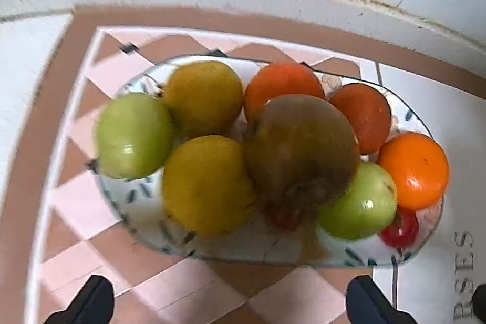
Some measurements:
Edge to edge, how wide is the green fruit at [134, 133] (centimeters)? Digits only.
4.9

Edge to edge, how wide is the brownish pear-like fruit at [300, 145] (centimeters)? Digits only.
6.1

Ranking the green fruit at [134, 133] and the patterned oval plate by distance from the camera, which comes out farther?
patterned oval plate

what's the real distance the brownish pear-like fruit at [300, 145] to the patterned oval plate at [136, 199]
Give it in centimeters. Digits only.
12.1

